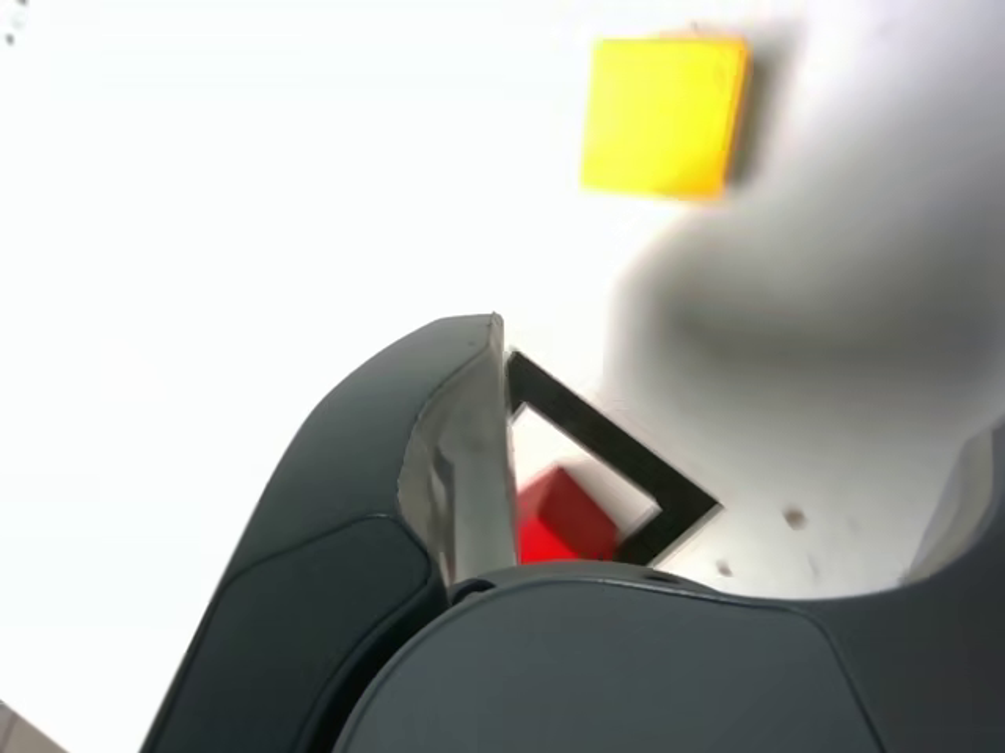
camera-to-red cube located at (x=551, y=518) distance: 0.236 metres
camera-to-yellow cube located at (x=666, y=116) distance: 0.166 metres
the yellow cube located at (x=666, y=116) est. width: 0.041 metres
